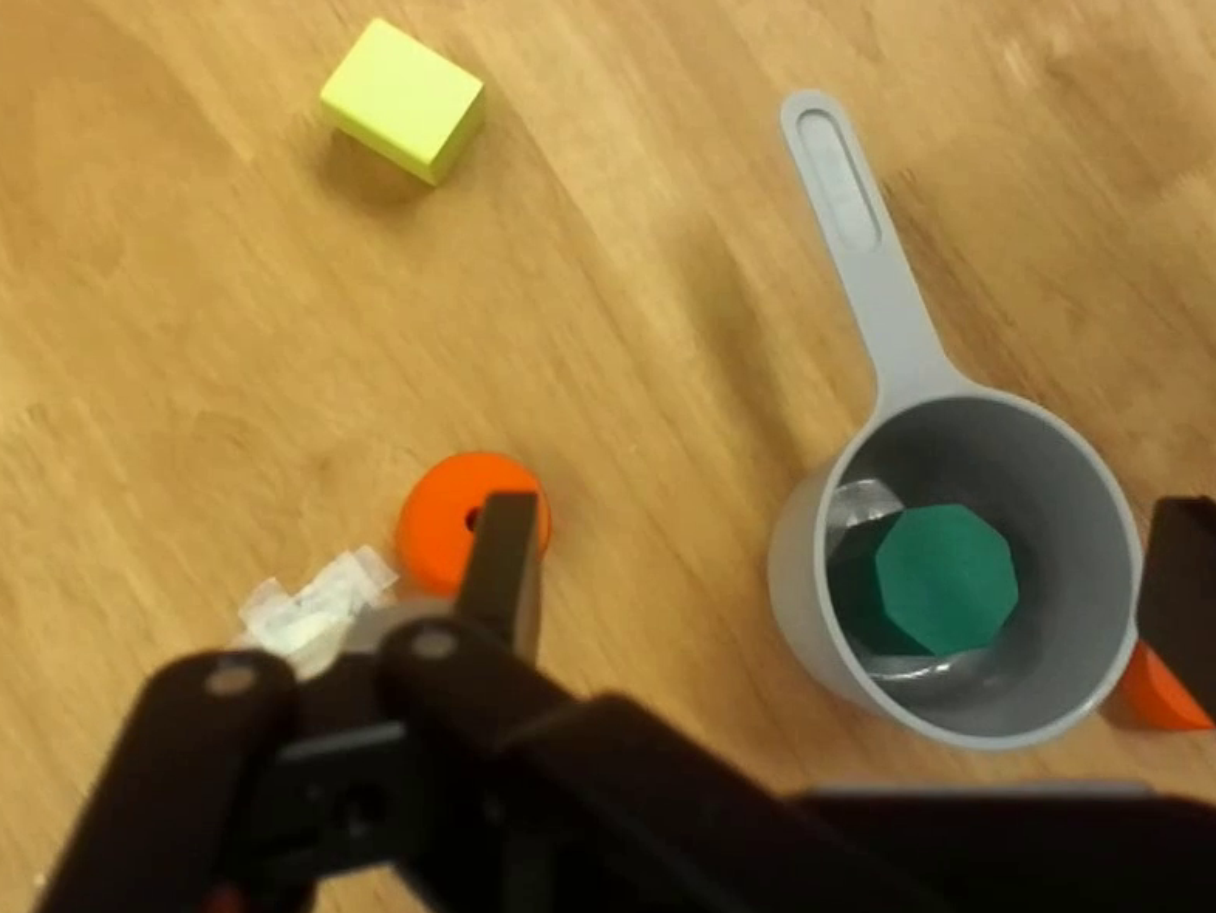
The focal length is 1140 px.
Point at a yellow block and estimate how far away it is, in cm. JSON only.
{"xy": [401, 99], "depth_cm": 29.9}
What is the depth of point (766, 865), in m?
0.077
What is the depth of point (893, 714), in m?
0.259
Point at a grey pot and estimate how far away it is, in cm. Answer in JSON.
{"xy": [978, 412], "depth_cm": 28.8}
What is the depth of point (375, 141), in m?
0.303
